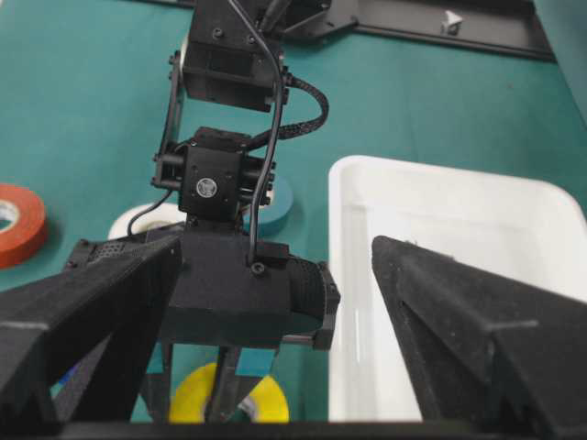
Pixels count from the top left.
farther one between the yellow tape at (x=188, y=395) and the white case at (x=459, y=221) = white case
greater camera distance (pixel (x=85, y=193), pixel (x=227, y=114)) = pixel (x=227, y=114)
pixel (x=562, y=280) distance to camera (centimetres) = 49.9
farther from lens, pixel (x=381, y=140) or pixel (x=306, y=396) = pixel (x=381, y=140)
